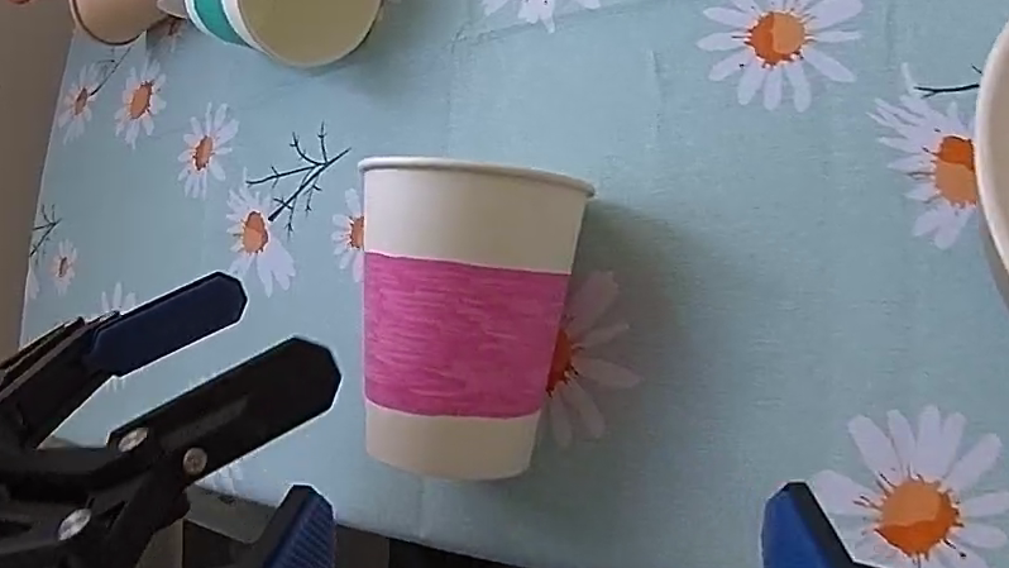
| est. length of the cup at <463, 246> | 9 centimetres. |
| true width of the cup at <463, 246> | 6 centimetres. |
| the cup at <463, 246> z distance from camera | 21 centimetres. |
